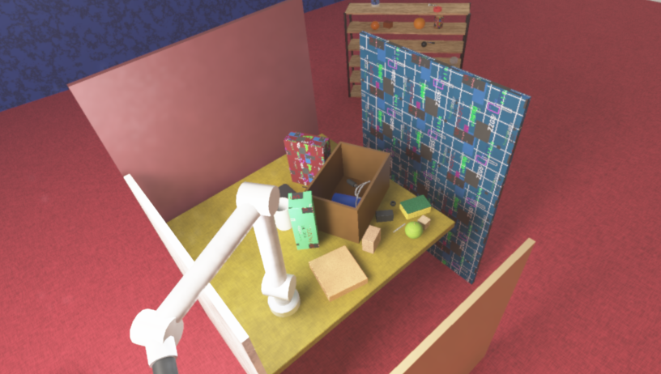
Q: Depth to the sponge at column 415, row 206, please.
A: 1.44 metres
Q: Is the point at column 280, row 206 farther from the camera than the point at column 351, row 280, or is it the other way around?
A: the point at column 280, row 206
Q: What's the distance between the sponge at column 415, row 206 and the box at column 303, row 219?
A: 0.42 metres
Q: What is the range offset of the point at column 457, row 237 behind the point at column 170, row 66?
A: 0.62 metres
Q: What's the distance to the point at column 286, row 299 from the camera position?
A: 1.19 metres
